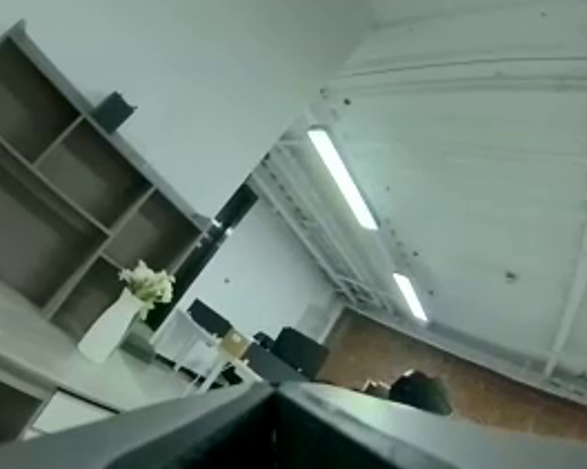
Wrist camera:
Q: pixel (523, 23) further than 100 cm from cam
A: yes
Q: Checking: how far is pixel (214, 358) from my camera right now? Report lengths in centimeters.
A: Close to 428.9 cm.
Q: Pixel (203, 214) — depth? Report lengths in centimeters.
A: The depth is 128.8 cm.
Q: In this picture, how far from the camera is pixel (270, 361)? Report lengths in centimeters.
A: That's 306.5 cm.
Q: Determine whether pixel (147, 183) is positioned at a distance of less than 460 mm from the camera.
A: no
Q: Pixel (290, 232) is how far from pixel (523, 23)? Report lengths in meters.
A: It comes to 4.112 m.
